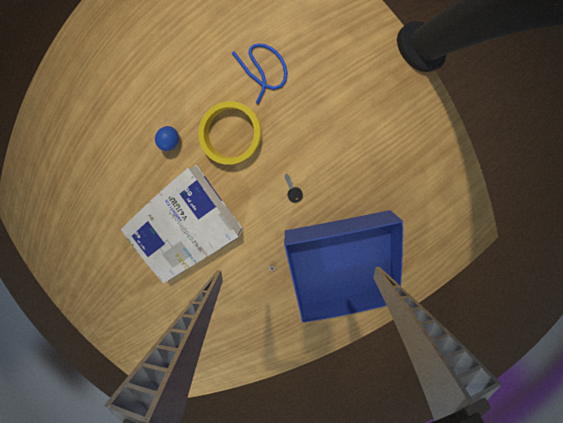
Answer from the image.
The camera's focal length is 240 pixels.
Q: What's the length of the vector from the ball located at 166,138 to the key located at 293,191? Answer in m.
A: 0.21
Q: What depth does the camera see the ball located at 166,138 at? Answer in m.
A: 0.31
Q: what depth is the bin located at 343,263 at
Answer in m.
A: 0.40
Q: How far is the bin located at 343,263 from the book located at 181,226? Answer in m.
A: 0.28
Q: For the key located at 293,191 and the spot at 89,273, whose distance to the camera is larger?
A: spot at 89,273
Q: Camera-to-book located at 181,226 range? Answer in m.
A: 0.36
